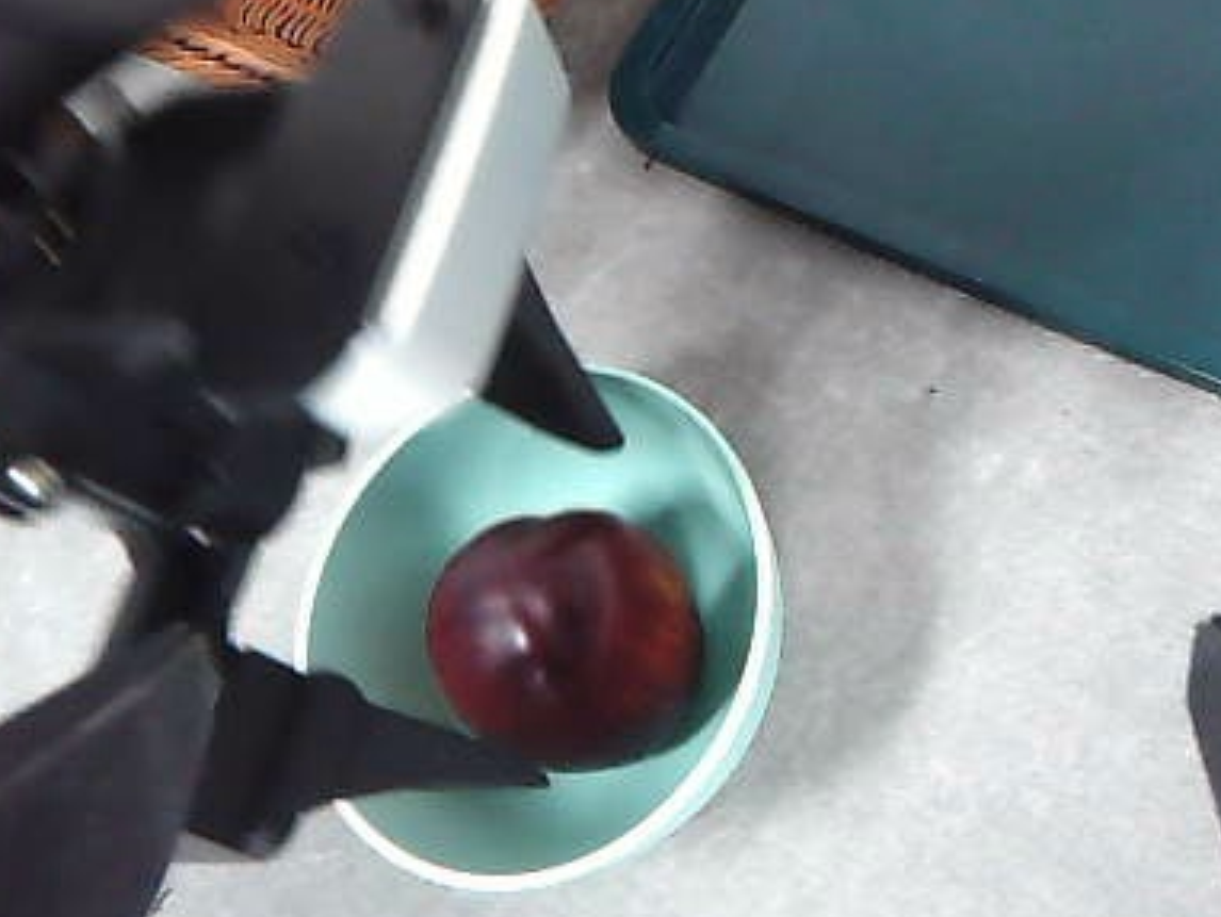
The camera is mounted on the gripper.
Any idea how wide the glossy maroon plum is? About 0.063 metres
Please give distance of the glossy maroon plum at <564, 631> from the bowl at <471, 471>. About 0.060 metres
camera to the bowl distance pls About 0.360 metres
i need the depth for the glossy maroon plum About 0.315 metres
